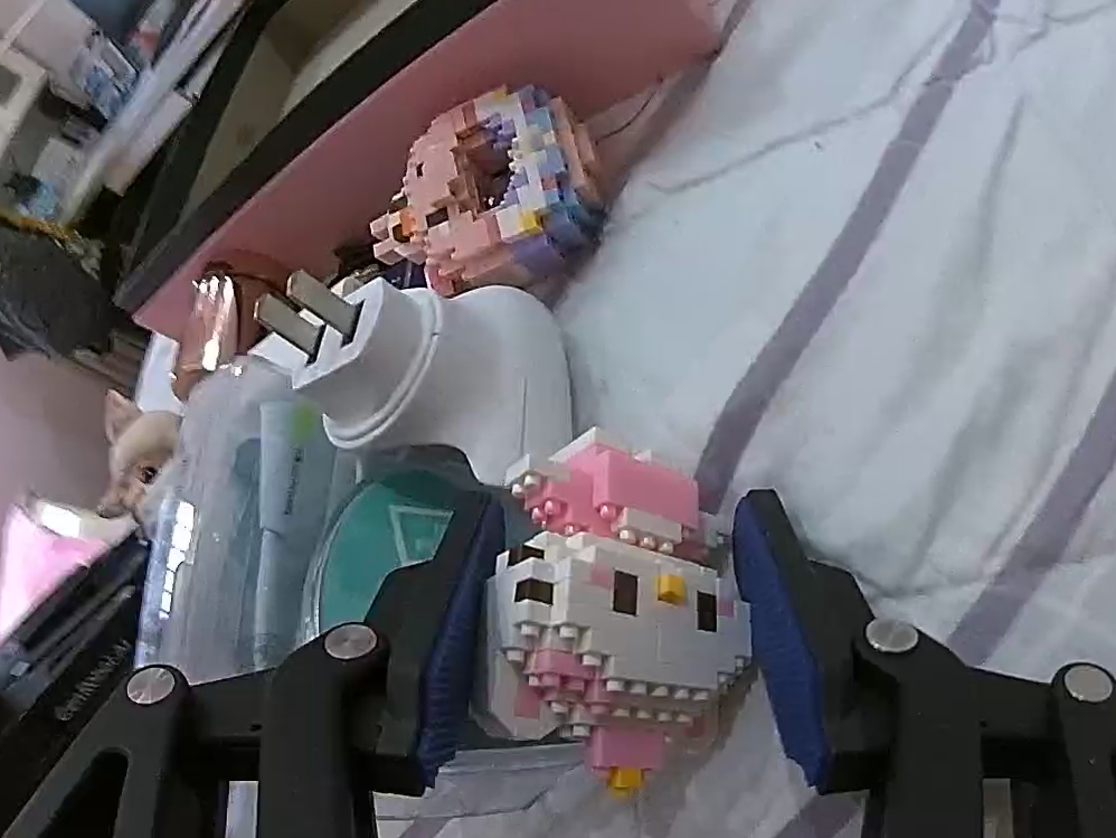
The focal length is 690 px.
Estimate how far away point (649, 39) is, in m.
0.168
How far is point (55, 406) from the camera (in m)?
1.899
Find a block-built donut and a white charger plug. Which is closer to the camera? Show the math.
Block-built donut: pixel (494, 188), depth ≈ 17.3 cm
White charger plug: pixel (425, 356), depth ≈ 12.5 cm
Compare the depths: 12.5 < 17.3
Answer: white charger plug
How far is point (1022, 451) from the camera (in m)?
0.092
